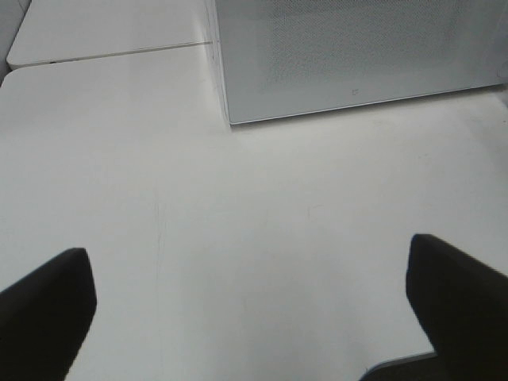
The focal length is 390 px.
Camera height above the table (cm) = 36.8
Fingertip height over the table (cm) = 25.6
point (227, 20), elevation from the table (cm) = 16.5
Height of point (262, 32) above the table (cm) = 14.4
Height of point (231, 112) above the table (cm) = 4.0
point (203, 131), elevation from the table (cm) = 0.0
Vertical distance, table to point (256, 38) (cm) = 13.8
